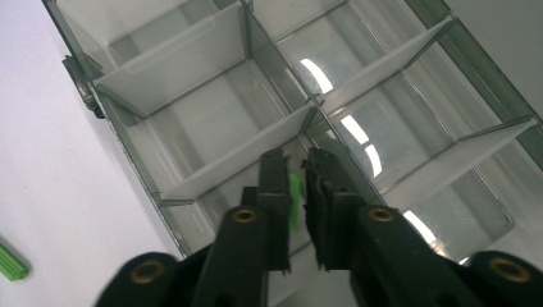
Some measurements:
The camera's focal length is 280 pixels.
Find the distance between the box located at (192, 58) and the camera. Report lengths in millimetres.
about 118 millimetres

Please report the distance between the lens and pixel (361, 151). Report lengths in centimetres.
about 13.8 centimetres

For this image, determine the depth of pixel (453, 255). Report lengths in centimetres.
about 13.0 centimetres

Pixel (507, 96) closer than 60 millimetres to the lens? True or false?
false

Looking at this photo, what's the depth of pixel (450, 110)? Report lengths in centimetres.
about 14.1 centimetres

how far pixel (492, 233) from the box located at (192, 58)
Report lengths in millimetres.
about 160 millimetres

